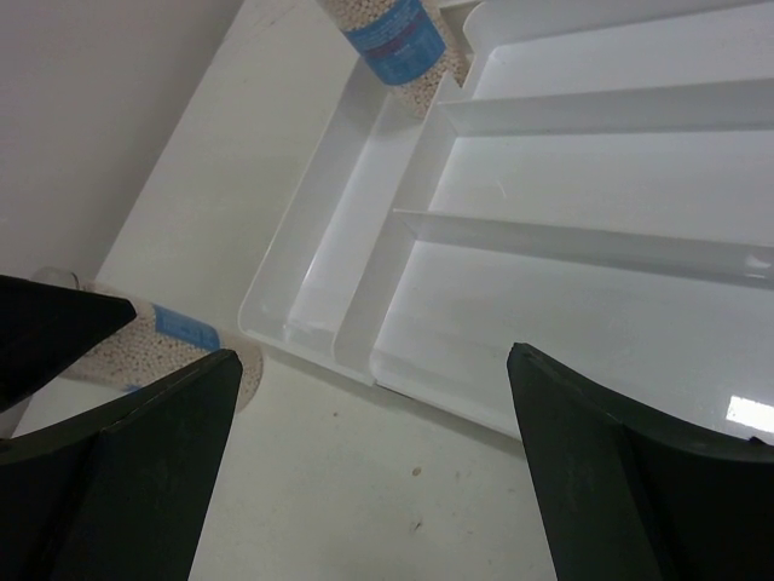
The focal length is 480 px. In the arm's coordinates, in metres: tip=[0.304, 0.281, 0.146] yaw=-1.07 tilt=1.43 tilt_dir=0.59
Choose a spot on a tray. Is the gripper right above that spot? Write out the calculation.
Tray: at (573, 206)
Going straight down, the gripper lands at: (508, 431)
Offset right in the image: about 0.055 m
Offset up in the image: about 0.117 m
Image right, in the arm's axes = (cos(yaw), sin(yaw)) = (cos(-1.07), sin(-1.07)) = (0.480, -0.877)
Image up, in the arm's axes = (-sin(yaw), cos(yaw)) = (0.877, 0.480)
Move = offset right * image right + offset up * image up = 0.055 * (0.480, -0.877) + 0.117 * (0.877, 0.480) = (0.129, 0.008) m
New position = tip + move = (0.304, 0.281) + (0.129, 0.008) = (0.433, 0.289) m
Distance to move = sqrt(0.129^2 + 0.008^2) = 0.129 m
Lined up (within 0.02 m)? 0.129 >= 0.02, so no
